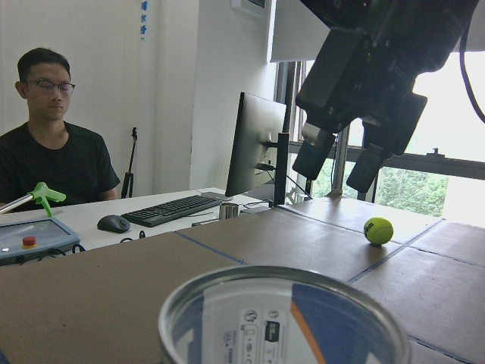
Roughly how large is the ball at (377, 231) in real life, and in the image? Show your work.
Real size ≈ 6.4 cm
Endpoints: (364, 231), (392, 231)
Size in the image = 392 − 364 = 28 px
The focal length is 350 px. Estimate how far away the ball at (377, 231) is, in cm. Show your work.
Distance from the camera = focal length × real size / size in the image = 350 × 6.4 / 28 = 80.0 cm
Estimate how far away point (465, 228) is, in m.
1.066
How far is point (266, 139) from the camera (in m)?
1.300
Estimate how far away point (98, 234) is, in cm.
106.0
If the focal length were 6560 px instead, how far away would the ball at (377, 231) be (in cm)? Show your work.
Distance from the camera = focal length × real size / size in the image = 6560 × 6.4 / 28 = 1499.4 cm
